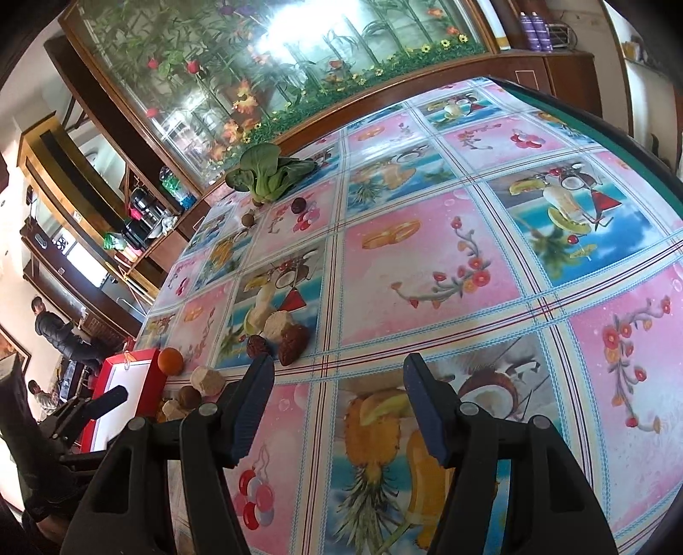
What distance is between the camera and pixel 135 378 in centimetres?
30.6

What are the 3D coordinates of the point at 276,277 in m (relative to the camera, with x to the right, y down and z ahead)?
(-0.065, -0.012, 0.271)

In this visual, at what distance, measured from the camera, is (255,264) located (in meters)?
0.317

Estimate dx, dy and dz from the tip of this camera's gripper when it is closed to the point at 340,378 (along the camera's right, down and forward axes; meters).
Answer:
(0.000, 0.020, 0.031)

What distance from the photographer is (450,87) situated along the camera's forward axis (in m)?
0.368

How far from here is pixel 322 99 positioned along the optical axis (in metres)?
1.022

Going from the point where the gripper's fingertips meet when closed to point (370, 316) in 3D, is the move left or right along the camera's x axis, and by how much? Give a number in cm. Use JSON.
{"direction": "right", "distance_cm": 2.1}

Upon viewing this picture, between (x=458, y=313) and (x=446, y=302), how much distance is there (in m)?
0.011

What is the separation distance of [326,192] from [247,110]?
3.633ft

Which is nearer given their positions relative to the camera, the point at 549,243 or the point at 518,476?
the point at 518,476

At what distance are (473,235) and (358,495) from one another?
18.4cm

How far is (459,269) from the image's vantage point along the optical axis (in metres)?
0.163

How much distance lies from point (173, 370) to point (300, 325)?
0.188 m

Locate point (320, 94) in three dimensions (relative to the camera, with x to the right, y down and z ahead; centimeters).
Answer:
(-8.5, -93.0, 101.3)

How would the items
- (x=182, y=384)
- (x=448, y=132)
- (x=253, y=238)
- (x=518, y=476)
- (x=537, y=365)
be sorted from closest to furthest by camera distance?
(x=518, y=476) < (x=537, y=365) < (x=182, y=384) < (x=448, y=132) < (x=253, y=238)

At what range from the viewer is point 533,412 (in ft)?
0.291

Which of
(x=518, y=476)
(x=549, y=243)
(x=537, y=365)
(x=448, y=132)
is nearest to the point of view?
(x=518, y=476)

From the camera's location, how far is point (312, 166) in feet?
1.307

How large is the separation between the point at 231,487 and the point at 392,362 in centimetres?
14.9

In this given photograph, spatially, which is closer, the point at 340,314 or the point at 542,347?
the point at 542,347

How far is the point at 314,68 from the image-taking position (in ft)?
3.001

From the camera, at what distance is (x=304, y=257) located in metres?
0.265

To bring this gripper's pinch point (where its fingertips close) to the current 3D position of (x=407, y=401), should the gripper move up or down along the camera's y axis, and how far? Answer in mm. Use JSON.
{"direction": "down", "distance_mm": 24}

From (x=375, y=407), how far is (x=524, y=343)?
8.9 cm

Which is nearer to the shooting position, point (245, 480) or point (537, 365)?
point (537, 365)

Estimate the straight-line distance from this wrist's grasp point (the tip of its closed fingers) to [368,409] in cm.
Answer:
3.6

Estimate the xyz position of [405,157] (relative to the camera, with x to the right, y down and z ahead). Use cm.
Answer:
(8.6, -16.8, 29.9)
